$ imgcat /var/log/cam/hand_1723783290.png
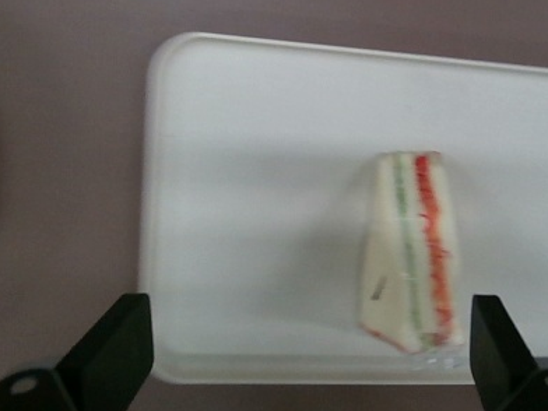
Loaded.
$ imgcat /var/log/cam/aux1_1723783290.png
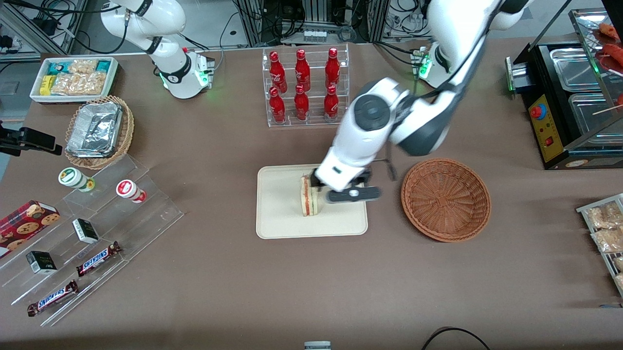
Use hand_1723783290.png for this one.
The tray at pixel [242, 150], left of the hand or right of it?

Left

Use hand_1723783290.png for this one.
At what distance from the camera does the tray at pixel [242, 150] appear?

Approx. 40.4 centimetres

